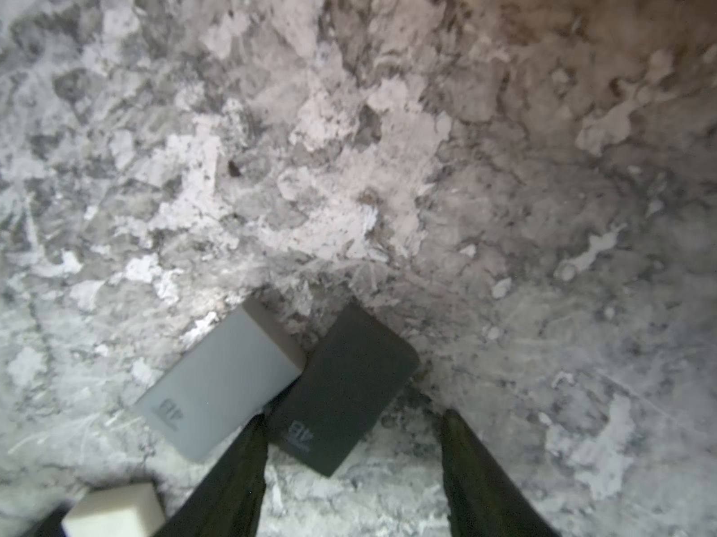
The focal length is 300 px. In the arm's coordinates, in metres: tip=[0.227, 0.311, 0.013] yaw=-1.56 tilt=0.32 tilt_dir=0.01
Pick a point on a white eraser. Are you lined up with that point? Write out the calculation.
White eraser: at (123, 511)
Where the gripper would land: (358, 433)
Gap right in the picture ≈ -0.073 m
Gap up in the picture ≈ -0.023 m
Picture right, in the arm's axes = (cos(yaw), sin(yaw)) = (cos(-1.56), sin(-1.56)) = (0.011, -1.000)
Picture up, in the arm's axes = (-sin(yaw), cos(yaw)) = (1.000, 0.011)
Move = gap right × picture right + gap up × picture up = -0.073 × (0.011, -1.000) + (-0.023) × (1.000, 0.011) = (-0.024, 0.073) m
Goal = tip + move = (0.227, 0.311) + (-0.024, 0.073) = (0.203, 0.384) m
Distance to move = √((-0.024)² + 0.073²) = 0.077 m
Lined up (within 0.02 m)? 0.077 ≥ 0.02, so no
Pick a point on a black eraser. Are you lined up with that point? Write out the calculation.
Black eraser: at (362, 364)
Where the gripper would land: (358, 433)
Gap right in the picture ≈ 0.001 m
Gap up in the picture ≈ 0.025 m
Picture right, in the arm's axes = (cos(yaw), sin(yaw)) = (cos(-1.56), sin(-1.56)) = (0.011, -1.000)
Picture up, in the arm's axes = (-sin(yaw), cos(yaw)) = (1.000, 0.011)
Move = gap right × picture right + gap up × picture up = 0.001 × (0.011, -1.000) + 0.025 × (1.000, 0.011) = (0.025, -0.001) m
Goal = tip + move = (0.227, 0.311) + (0.025, -0.001) = (0.252, 0.310) m
Distance to move = √(0.025² + (-0.001)²) = 0.025 m
Lined up (within 0.02 m)? 0.025 ≥ 0.02, so no
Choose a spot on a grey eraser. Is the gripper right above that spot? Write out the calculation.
Grey eraser: at (245, 362)
Where the gripper would land: (358, 433)
Gap right in the picture ≈ -0.032 m
Gap up in the picture ≈ 0.025 m
Picture right, in the arm's axes = (cos(yaw), sin(yaw)) = (cos(-1.56), sin(-1.56)) = (0.011, -1.000)
Picture up, in the arm's axes = (-sin(yaw), cos(yaw)) = (1.000, 0.011)
Move = gap right × picture right + gap up × picture up = -0.032 × (0.011, -1.000) + 0.025 × (1.000, 0.011) = (0.025, 0.032) m
Goal = tip + move = (0.227, 0.311) + (0.025, 0.032) = (0.252, 0.343) m
Distance to move = √(0.025² + 0.032²) = 0.041 m
Lined up (within 0.02 m)? 0.041 ≥ 0.02, so no
